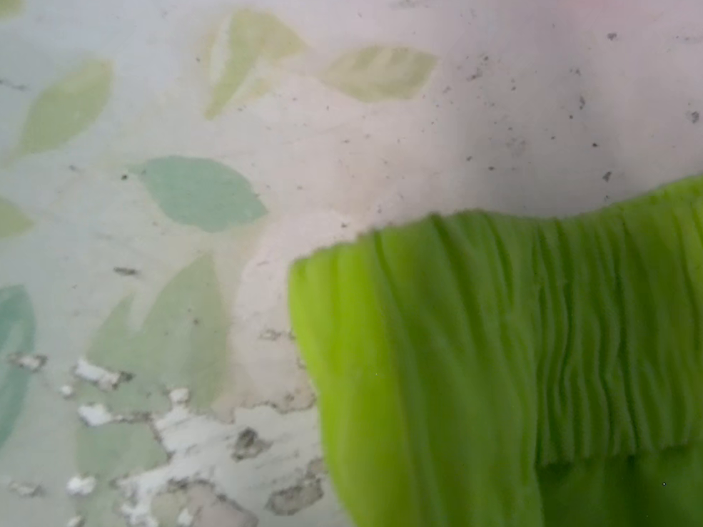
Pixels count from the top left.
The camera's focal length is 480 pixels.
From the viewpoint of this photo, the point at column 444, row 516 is 3.7 inches away.
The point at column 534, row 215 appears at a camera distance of 4.9 inches.
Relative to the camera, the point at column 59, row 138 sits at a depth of 4.6 inches.
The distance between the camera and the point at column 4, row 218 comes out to 4.4 inches.
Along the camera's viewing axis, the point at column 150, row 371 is 4.3 inches out.
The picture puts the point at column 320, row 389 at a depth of 4.3 inches.
